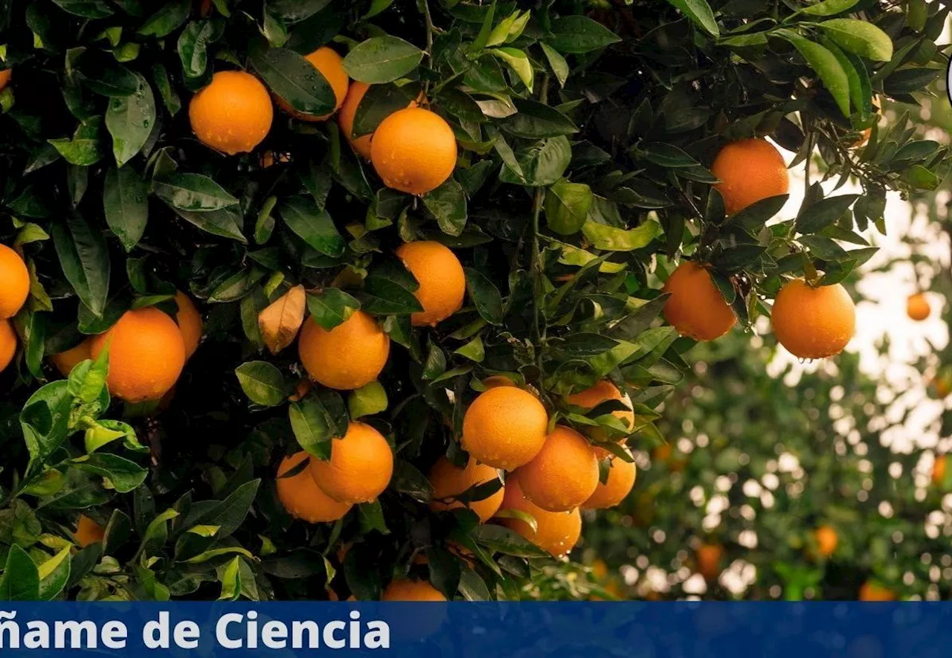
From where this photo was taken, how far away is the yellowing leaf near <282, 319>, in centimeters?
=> 148.9 cm.
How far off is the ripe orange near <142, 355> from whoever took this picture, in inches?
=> 59.4 in.
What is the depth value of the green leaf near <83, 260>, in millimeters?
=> 1503 mm.
